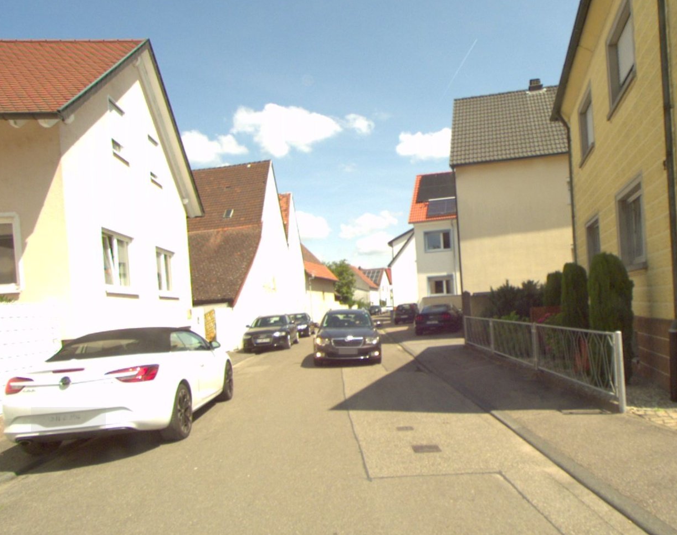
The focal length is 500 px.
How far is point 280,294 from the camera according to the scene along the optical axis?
104ft

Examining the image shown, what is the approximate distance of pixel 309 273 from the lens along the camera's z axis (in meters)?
46.1

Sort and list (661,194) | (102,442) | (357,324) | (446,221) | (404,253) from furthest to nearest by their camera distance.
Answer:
(404,253)
(446,221)
(357,324)
(661,194)
(102,442)

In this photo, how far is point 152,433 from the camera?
19.4ft

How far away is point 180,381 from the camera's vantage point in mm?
6820

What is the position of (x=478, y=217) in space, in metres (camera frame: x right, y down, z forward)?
(5.35, -1.85, 18.58)

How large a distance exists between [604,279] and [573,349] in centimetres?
325

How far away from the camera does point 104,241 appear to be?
39.6 ft

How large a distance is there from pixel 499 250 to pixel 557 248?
2.09 m

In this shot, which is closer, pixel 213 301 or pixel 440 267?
pixel 213 301

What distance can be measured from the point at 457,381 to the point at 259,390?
4199 mm

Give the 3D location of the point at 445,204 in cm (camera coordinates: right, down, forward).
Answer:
(713, -406, 3260)

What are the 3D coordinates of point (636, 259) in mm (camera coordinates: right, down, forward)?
(5384, -159, 8471)

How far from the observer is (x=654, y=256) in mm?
6626

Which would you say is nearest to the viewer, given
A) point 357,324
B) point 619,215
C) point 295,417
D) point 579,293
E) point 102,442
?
point 102,442

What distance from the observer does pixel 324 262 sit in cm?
5770

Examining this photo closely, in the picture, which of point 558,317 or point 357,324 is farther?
point 357,324

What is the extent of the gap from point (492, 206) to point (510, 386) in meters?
11.1

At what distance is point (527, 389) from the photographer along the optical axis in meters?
8.20

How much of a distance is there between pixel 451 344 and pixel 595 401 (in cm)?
1193

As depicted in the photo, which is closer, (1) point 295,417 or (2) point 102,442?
(2) point 102,442

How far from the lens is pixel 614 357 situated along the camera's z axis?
17.9 feet

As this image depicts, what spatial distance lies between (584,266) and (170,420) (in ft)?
34.9
